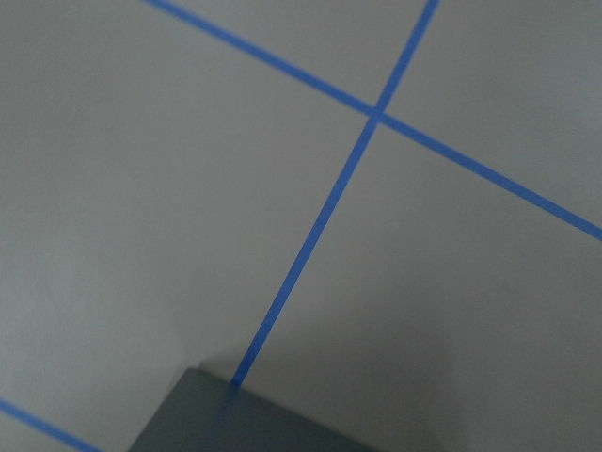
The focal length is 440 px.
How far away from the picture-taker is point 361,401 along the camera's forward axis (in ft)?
1.343

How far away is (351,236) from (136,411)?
0.844 feet

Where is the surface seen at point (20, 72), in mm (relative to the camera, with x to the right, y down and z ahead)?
(-254, -141, 393)

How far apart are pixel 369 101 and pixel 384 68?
3.3 cm

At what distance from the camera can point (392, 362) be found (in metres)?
0.409

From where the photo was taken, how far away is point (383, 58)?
0.398m

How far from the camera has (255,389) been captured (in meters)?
0.406

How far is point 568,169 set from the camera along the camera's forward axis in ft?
1.329

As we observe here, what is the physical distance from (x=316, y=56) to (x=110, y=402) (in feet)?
1.219

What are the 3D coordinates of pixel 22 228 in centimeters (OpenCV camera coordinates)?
(-25.5, 0.0, 39.8)

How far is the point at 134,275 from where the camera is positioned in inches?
15.81

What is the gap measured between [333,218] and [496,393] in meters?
0.226

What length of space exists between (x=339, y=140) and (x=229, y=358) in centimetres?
22.5

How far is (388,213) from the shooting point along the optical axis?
0.404 m

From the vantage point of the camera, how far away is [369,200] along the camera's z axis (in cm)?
40.3

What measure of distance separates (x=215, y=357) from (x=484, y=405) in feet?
0.844

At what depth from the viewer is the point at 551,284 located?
1.341 feet

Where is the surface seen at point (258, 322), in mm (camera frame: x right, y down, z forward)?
(-40, 88, 405)
